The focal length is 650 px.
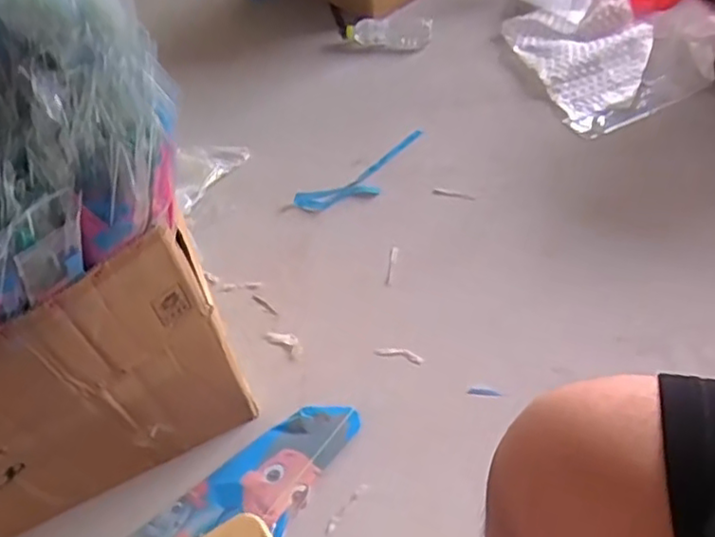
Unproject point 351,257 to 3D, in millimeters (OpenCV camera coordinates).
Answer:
(-12, -21, 1226)

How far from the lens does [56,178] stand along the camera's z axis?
56.8cm

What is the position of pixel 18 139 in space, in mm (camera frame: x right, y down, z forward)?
(-308, -117, 588)

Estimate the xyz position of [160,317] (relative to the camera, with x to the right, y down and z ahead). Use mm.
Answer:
(-237, 59, 780)

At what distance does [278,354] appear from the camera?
1145 millimetres

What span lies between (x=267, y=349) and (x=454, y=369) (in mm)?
330

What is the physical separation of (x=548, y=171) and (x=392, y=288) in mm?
442

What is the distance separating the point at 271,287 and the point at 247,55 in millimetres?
739

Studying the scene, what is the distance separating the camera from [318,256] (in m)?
1.237

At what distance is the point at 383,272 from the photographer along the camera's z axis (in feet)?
4.009

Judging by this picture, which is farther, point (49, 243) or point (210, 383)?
point (210, 383)

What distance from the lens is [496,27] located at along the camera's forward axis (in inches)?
65.96

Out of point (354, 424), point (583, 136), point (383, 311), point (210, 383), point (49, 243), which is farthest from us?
point (583, 136)

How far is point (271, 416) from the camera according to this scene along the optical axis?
1.121 meters

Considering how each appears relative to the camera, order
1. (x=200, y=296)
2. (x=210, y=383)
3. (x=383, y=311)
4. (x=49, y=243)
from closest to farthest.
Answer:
(x=49, y=243), (x=200, y=296), (x=210, y=383), (x=383, y=311)

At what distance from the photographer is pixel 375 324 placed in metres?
1.151

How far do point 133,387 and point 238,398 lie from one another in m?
0.212

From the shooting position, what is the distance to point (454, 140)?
1414 millimetres

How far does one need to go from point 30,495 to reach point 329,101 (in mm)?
987

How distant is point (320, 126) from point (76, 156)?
95.7 cm

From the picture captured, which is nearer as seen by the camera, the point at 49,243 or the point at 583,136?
the point at 49,243

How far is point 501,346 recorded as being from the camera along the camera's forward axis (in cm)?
112.1
